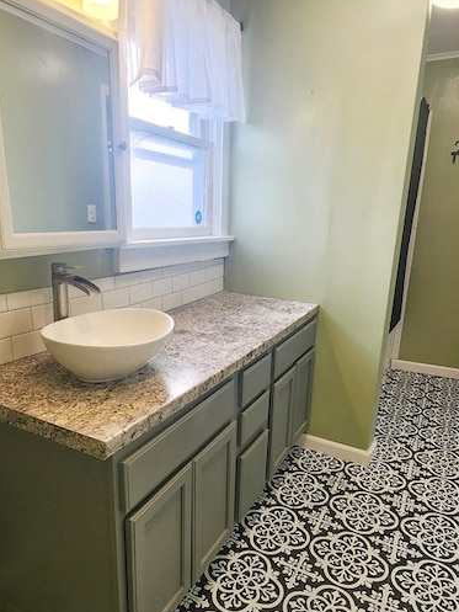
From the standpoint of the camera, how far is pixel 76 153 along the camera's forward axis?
1.52m

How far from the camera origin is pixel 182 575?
135 centimetres

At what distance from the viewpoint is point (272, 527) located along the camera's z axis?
1853mm

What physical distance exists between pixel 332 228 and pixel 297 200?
25 centimetres

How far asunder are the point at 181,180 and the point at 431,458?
6.89 ft

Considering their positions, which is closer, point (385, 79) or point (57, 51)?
point (57, 51)

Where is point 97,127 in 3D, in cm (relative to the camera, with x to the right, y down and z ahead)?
(-47, -62, 158)

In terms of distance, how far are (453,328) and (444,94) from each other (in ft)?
6.03

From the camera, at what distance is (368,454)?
233cm

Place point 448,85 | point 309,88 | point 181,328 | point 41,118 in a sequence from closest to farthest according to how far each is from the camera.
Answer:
point 41,118
point 181,328
point 309,88
point 448,85

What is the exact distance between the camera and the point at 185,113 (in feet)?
7.25

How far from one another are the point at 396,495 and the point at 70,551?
1.64m

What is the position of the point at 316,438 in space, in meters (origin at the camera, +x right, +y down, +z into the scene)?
(0.52, 0.79, 2.45)

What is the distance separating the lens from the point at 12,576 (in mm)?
1323

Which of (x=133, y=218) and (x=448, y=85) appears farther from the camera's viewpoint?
(x=448, y=85)

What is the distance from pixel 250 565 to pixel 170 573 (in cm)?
50

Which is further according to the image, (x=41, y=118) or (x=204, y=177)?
(x=204, y=177)

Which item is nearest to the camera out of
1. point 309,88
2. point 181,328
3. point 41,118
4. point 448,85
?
point 41,118

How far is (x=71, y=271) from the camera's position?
1.50 meters

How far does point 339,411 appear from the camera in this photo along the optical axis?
7.76 ft

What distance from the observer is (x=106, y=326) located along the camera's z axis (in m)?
1.56

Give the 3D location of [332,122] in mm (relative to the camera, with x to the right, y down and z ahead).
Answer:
(507, -881, 2156)

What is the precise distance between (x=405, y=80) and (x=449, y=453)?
2.03 metres
